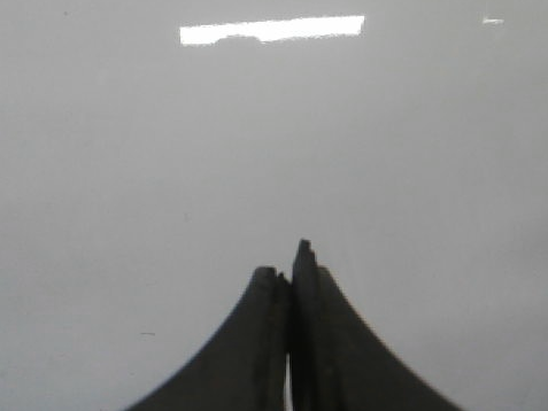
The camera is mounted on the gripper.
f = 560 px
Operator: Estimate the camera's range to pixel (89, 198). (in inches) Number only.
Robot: 12.6
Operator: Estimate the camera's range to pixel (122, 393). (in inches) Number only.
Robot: 13.6
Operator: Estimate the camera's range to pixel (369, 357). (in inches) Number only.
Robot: 3.3
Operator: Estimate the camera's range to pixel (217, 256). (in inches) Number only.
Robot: 13.4
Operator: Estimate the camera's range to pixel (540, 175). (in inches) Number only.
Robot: 14.6
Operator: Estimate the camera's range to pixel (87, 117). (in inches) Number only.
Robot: 12.2
